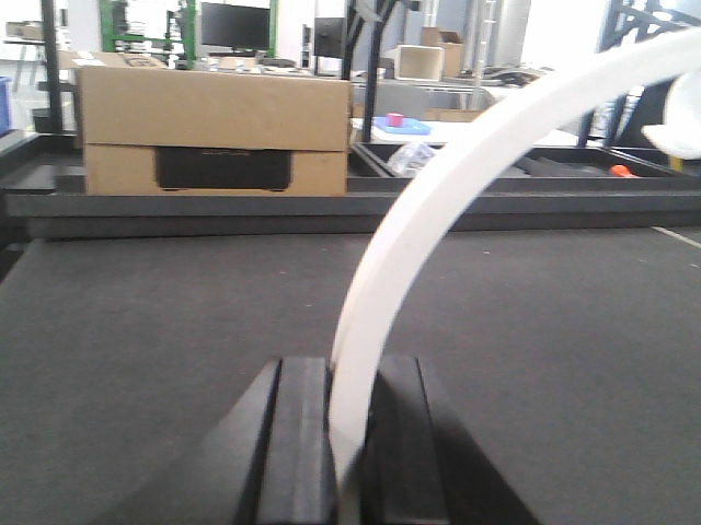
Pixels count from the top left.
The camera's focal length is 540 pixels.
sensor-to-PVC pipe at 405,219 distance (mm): 94
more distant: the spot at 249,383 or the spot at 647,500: spot at 249,383
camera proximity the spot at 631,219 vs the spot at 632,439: spot at 632,439
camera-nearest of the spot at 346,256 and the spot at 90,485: spot at 90,485
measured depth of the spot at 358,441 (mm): 90
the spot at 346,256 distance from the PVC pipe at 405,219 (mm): 843
